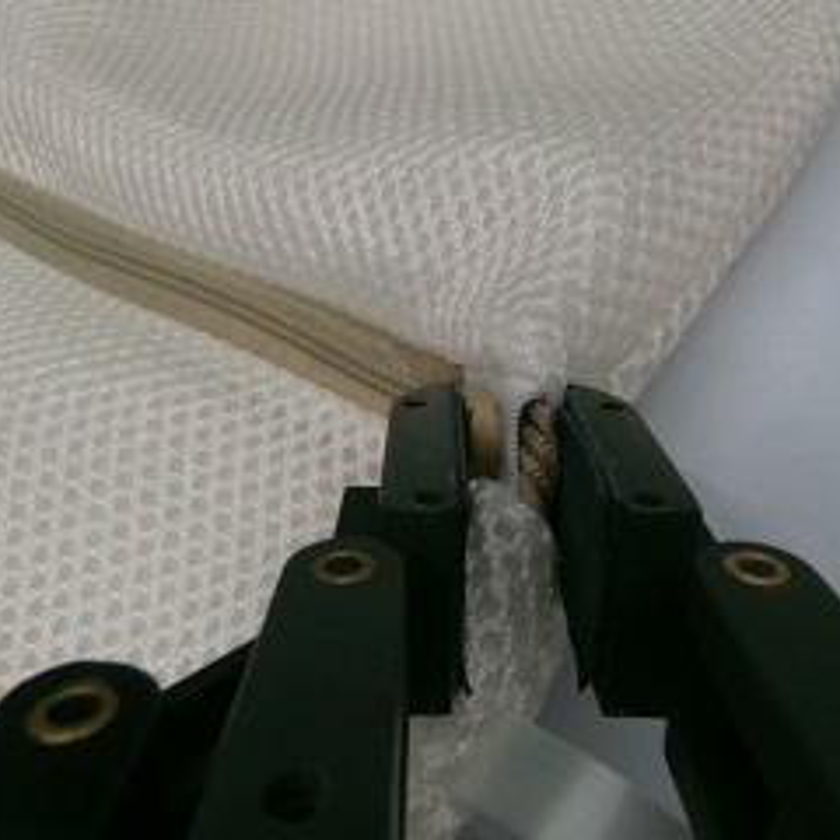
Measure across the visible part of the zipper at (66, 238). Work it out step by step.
True size: about 1.3 cm
Opposite edges: (55, 265), (79, 211)
Size in the image = sqrt((79 - 55)^2 + (265 - 211)^2) = 59 px
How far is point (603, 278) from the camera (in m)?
0.105
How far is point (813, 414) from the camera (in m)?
0.126
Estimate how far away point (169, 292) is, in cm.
14.5
